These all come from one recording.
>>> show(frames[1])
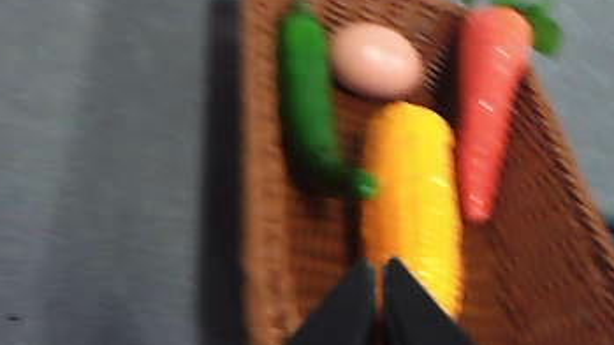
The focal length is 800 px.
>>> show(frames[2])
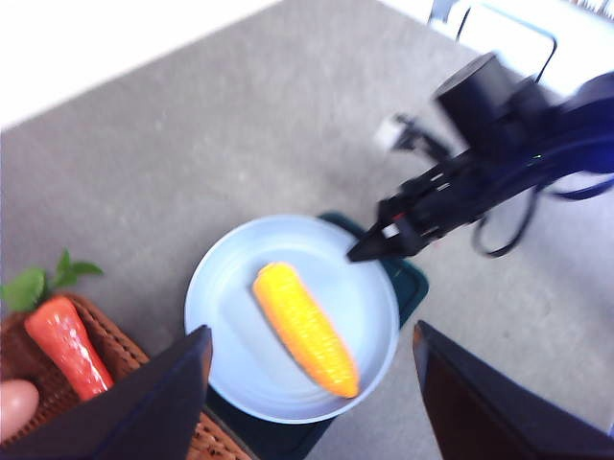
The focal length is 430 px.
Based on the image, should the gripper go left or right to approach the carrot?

left

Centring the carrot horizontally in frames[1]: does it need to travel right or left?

left

